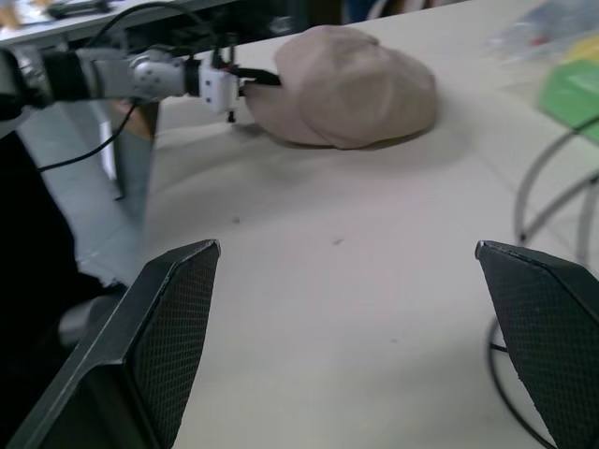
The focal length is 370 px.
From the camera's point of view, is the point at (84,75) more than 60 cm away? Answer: no
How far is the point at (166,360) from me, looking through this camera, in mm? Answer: Depth: 66 mm.
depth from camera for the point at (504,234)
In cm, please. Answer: Approximately 32.4 cm.
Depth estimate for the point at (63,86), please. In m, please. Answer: I'd say 0.397 m.
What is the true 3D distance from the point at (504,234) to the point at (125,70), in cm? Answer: Close to 43.3 cm.
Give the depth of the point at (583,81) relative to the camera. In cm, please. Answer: 41.3 cm from the camera.
